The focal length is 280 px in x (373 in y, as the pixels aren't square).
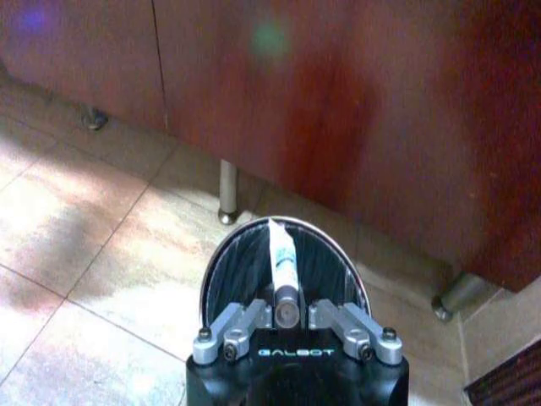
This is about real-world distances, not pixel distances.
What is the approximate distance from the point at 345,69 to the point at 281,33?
0.11 m

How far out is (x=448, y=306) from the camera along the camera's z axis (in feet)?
2.26

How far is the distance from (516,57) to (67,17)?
2.478 ft

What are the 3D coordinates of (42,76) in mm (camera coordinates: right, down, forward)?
(-547, -236, 648)

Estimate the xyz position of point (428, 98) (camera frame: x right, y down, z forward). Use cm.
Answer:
(23.2, -12.4, 40.8)

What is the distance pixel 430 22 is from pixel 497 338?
504 mm

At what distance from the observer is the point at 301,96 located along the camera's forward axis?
47.3cm

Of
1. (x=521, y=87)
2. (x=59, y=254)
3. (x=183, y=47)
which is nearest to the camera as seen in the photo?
(x=521, y=87)

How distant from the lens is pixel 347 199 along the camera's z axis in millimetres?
553

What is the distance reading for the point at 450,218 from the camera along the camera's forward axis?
499 millimetres

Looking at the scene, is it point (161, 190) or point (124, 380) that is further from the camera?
point (161, 190)

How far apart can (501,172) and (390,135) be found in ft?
0.56

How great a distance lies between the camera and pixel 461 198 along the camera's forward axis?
0.47 m

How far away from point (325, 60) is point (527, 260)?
1.475ft

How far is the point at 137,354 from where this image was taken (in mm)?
580

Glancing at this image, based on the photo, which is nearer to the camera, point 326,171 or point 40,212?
point 326,171

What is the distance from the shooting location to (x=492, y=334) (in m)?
0.58

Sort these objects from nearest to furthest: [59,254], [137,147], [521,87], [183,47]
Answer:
1. [521,87]
2. [183,47]
3. [59,254]
4. [137,147]

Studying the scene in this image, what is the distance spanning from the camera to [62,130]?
34.12 inches

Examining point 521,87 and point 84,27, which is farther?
point 84,27

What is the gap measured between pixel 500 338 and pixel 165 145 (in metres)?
0.94

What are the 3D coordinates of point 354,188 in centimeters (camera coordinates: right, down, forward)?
(15.8, -3.0, 53.2)

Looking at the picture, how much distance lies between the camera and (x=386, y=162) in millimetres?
484
